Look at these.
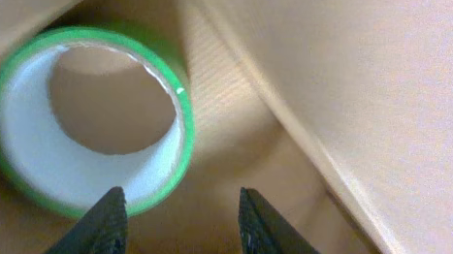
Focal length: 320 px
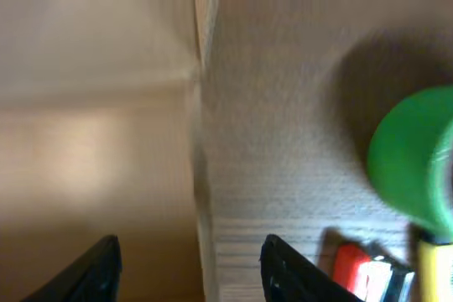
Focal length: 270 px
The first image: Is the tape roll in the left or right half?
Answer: Left
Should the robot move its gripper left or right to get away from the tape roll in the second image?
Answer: Left
